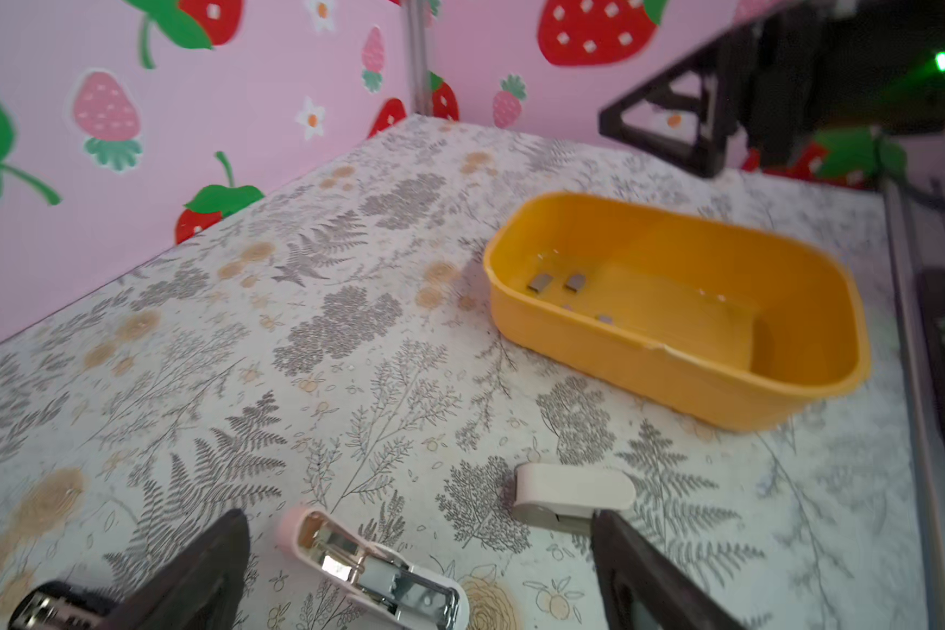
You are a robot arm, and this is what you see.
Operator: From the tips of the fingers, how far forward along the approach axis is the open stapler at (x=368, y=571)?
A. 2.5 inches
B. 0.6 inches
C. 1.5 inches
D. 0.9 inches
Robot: A.
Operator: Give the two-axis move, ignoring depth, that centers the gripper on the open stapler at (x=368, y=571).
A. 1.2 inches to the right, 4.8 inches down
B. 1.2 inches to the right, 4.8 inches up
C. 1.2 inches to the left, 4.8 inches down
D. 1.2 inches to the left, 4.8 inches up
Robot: C.
